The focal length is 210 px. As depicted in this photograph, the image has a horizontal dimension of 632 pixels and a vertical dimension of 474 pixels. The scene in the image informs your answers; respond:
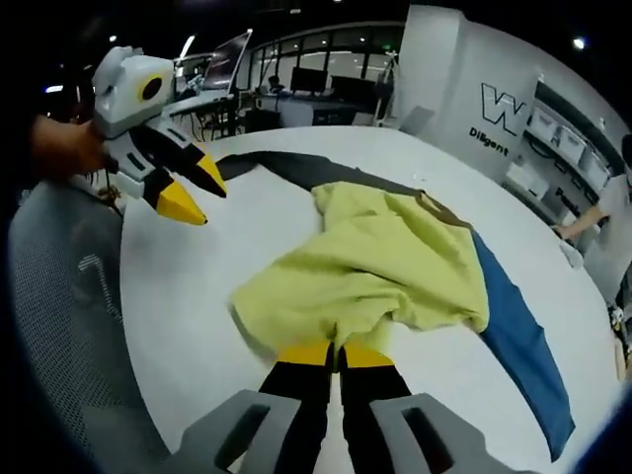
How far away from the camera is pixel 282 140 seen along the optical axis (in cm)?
51.6

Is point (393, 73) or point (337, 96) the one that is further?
point (337, 96)

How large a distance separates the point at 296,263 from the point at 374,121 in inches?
106.36

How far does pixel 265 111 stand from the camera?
2.16 metres

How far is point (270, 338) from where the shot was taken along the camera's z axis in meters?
0.14

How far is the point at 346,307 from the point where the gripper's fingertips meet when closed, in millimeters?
36

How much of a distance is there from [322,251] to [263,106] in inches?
118.47

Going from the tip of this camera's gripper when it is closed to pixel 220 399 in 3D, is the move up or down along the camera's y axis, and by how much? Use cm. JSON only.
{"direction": "down", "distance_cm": 5.5}

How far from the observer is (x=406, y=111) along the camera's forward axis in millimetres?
1955

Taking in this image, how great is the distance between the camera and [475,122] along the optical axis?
165.5 centimetres

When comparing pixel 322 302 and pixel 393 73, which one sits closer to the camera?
pixel 322 302

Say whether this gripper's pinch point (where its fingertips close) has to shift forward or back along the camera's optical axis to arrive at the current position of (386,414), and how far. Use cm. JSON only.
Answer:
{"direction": "back", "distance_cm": 8.2}

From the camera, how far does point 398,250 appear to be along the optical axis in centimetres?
22.4

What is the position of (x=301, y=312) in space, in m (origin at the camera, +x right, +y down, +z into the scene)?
(-0.020, 0.051, 0.158)

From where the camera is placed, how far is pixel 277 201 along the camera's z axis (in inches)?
11.33

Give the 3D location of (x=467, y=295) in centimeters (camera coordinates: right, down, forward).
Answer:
(15.7, 5.5, 19.3)

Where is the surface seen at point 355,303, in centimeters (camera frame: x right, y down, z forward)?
(2.3, 4.7, 16.7)

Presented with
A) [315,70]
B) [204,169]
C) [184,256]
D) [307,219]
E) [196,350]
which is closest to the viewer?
[196,350]

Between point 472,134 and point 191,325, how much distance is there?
2.81m

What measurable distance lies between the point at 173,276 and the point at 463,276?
331 millimetres

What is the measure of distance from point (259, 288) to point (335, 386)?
102 mm

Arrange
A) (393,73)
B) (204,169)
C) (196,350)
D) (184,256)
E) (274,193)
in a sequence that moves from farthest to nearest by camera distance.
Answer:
1. (393,73)
2. (274,193)
3. (184,256)
4. (204,169)
5. (196,350)

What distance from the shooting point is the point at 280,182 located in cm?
33.1

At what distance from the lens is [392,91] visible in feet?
6.16

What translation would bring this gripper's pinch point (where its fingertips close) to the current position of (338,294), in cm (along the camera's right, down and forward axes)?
(-0.3, -1.6, 4.2)

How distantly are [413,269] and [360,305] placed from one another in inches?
2.97

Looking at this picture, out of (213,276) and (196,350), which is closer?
(196,350)
